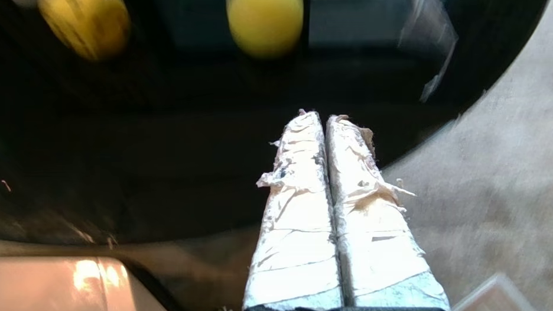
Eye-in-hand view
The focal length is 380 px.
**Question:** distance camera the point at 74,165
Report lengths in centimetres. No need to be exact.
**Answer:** 33 centimetres

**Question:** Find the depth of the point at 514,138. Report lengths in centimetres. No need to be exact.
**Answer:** 77 centimetres

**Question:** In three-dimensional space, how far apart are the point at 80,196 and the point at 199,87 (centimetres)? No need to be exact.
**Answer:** 14 centimetres

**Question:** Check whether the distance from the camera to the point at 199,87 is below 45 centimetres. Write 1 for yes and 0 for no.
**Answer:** 1

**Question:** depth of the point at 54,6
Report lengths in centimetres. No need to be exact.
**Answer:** 33 centimetres

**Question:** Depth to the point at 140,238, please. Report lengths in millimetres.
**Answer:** 304 millimetres

